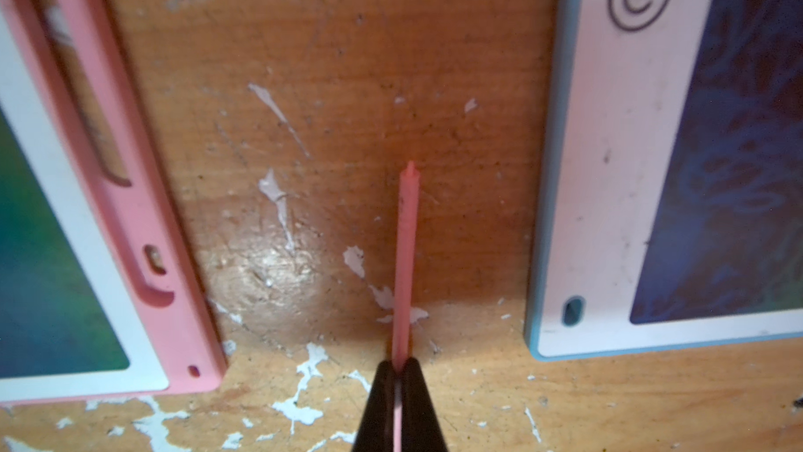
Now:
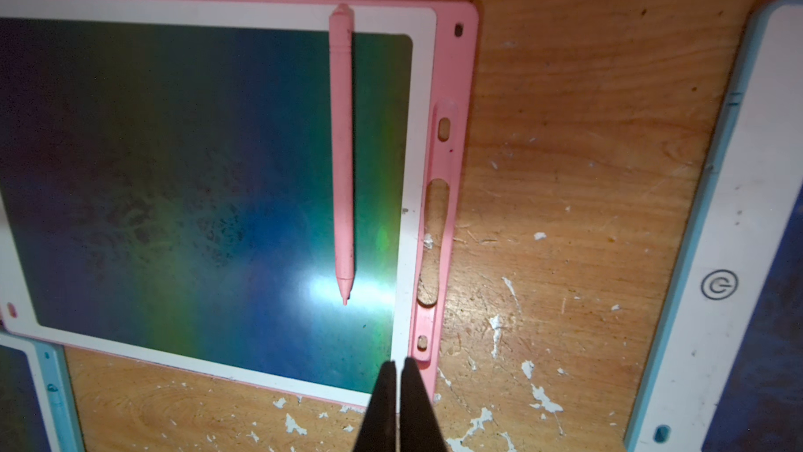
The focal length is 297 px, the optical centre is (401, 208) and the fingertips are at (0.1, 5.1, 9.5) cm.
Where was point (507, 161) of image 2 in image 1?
out of view
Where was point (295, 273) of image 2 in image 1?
out of view
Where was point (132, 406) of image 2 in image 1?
out of view
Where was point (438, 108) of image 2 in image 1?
out of view
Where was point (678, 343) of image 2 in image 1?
[581, 145]
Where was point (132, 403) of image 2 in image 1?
out of view
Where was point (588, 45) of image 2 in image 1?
out of view
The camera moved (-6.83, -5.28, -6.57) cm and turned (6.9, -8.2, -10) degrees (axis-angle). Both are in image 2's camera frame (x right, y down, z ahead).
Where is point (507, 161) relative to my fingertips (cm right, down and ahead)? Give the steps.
Match in image 1: out of view, so can't triangulate
Estimated depth: about 12.8 cm
Right of the camera = (x - centre x) * depth / focal length = (507 - 401) * 12.8 / 297 = 4.6 cm
Down from the camera = (y - centre y) * depth / focal length = (161 - 208) * 12.8 / 297 = -2.0 cm
Offset = (right, down, depth) - fingertips = (4.6, -2.0, 12.8) - (0.1, 5.1, 9.5) = (4.5, -7.1, 3.3) cm
If I closed now, would that point be between the fingertips? no
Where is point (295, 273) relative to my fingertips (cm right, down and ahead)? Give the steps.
Match in image 1: out of view, so can't triangulate
Estimated depth: about 15.6 cm
Right of the camera: about -5.5 cm
Down from the camera: about 3.2 cm
Offset = (right, down, depth) - fingertips = (-5.5, 3.2, 15.6) - (0.1, 5.1, 9.5) = (-5.6, -1.9, 6.1) cm
If I closed now, would that point be between the fingertips? no
